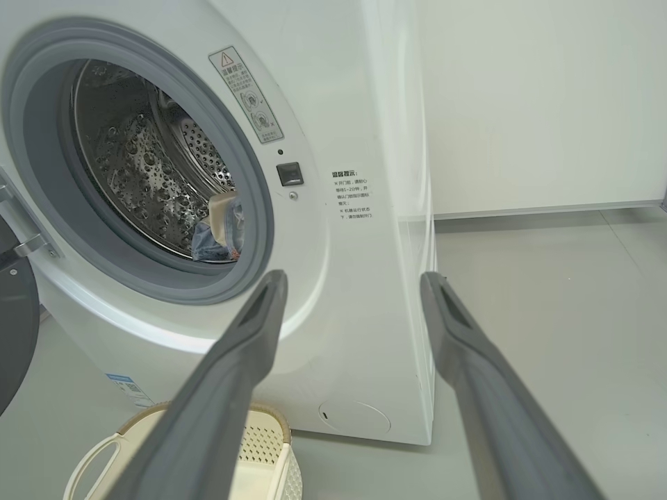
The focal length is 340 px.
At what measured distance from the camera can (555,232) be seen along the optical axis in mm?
853

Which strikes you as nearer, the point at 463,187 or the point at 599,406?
the point at 599,406

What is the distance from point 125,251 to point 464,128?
2.269 feet

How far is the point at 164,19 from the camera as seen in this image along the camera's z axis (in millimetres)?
244

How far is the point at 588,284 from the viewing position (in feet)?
2.247

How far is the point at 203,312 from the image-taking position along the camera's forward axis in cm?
44.2

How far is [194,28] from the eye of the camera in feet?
0.797

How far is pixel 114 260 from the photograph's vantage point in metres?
0.436

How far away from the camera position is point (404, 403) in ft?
1.395

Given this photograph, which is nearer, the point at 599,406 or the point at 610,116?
the point at 599,406

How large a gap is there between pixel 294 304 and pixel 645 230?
88.3 centimetres

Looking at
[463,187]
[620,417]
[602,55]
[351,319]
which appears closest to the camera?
[351,319]

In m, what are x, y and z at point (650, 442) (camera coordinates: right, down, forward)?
(0.423, 0.257, 0.434)

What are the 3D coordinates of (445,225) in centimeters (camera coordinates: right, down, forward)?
(32.0, -7.2, 98.5)

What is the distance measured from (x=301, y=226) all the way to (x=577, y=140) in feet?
2.340

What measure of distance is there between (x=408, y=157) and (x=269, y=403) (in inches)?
15.35

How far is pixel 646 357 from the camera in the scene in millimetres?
531

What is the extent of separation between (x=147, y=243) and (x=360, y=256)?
0.340m

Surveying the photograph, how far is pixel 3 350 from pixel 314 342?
0.376 meters

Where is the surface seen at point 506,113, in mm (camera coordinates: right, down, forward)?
(366, -291, 716)

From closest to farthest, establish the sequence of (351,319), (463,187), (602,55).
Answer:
(351,319) → (602,55) → (463,187)

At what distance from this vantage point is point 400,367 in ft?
1.266

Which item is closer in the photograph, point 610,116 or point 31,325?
point 31,325
